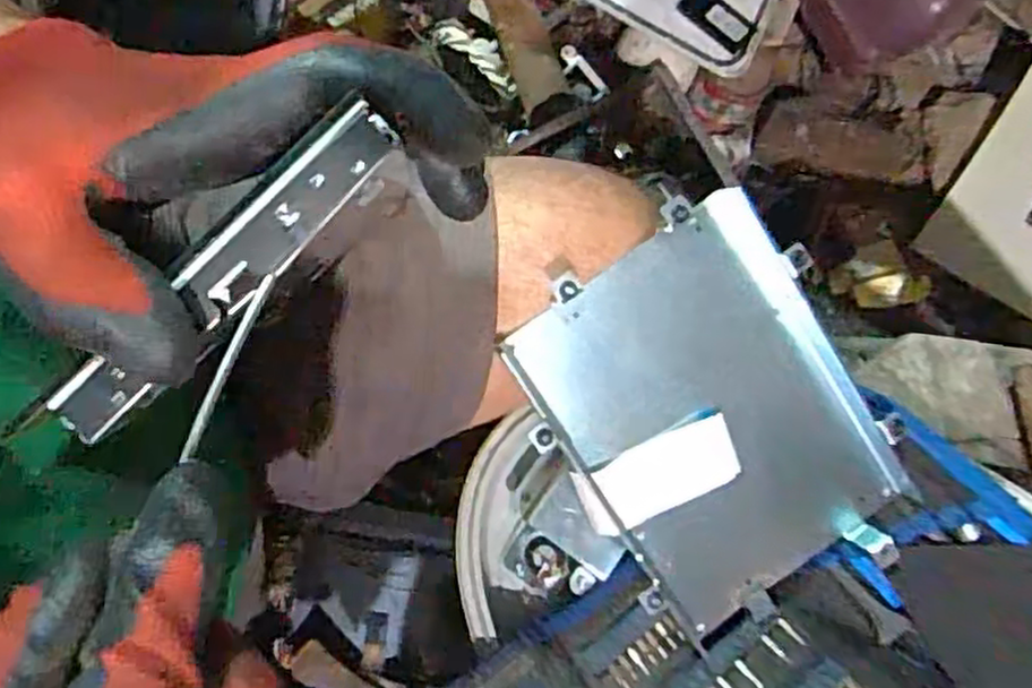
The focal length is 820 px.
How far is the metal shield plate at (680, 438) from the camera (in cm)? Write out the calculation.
Endpoints: (613, 264), (805, 566)
True span ≈ 18.2 cm
Span in the image = √((805 − 613)² + (566 − 264)²) = 358 px
Distance from the camera = focal length × true span / span in the image = 820 × 18.2 / 358 = 41.7 cm
